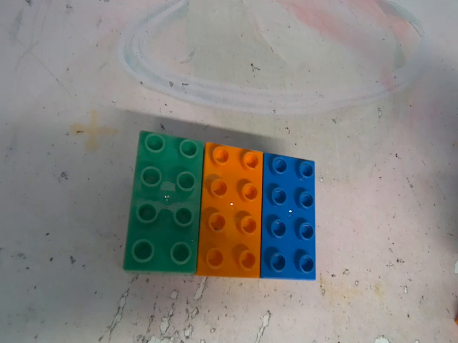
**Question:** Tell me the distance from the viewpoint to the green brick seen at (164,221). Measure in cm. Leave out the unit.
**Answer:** 13.9

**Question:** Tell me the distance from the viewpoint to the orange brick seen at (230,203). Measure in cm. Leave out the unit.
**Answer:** 15.1

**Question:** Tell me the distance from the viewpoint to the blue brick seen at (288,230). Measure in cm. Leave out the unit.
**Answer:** 15.7

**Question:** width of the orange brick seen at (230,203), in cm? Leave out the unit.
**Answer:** 3.1

